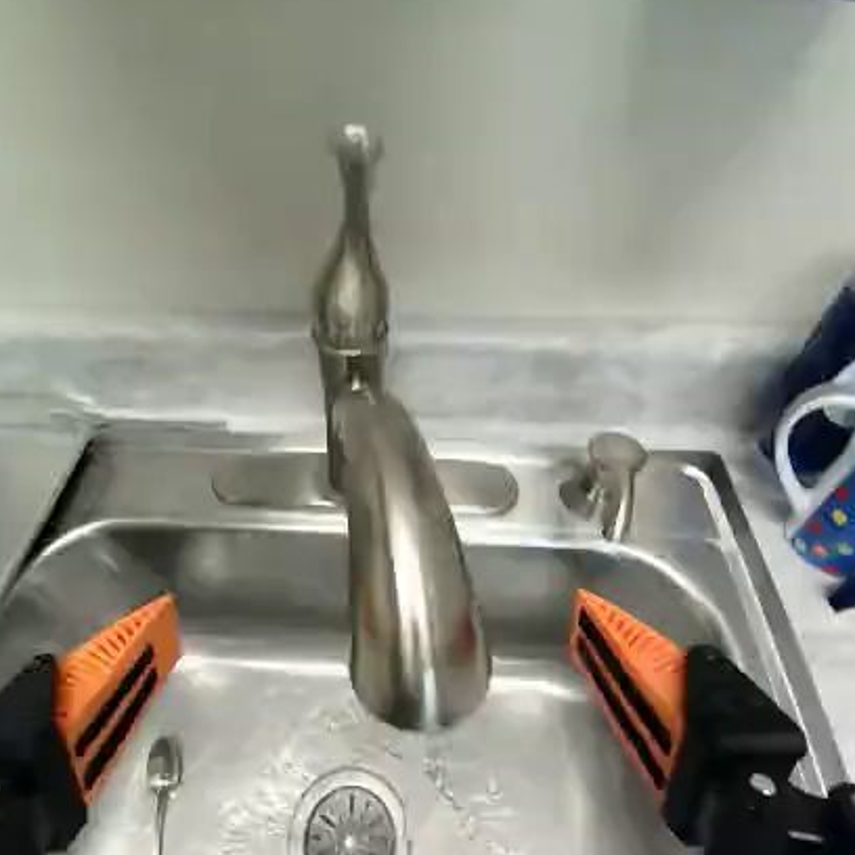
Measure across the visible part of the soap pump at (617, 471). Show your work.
Actual size ≈ 7.3 cm
Endpoints: (585, 519), (637, 443)
Apparent size = √((637 − 585)² + (519 − 443)²) = 92 px
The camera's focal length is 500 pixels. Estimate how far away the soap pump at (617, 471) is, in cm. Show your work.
Distance from the camera = focal length × actual size / apparent size = 500 × 7.3 / 92 = 39.7 cm
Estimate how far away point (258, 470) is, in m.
0.446
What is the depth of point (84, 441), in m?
0.444
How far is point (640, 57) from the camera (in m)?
0.274
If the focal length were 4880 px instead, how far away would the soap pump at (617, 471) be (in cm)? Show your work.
Distance from the camera = focal length × actual size / apparent size = 4880 × 7.3 / 92 = 387.2 cm
